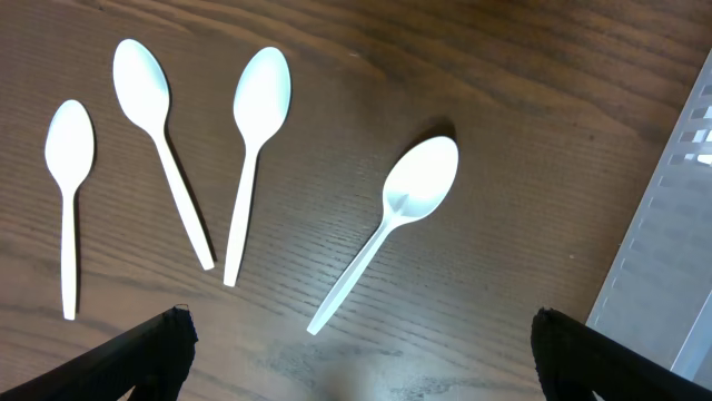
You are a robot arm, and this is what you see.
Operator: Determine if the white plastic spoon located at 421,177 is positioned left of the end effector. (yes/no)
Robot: No
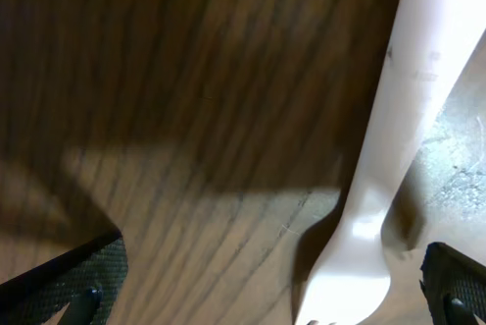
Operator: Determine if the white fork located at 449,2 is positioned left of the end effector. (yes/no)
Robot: No
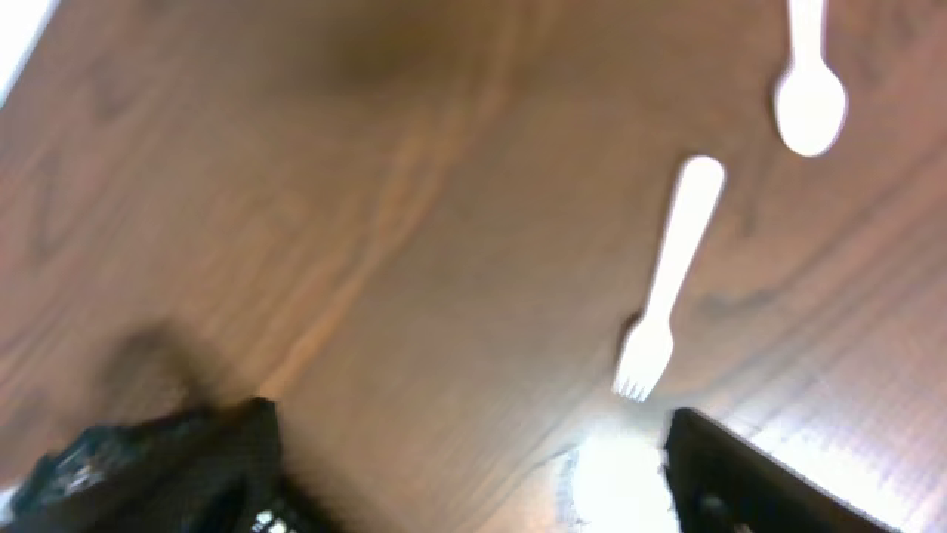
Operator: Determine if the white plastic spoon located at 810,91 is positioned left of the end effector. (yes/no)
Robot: No
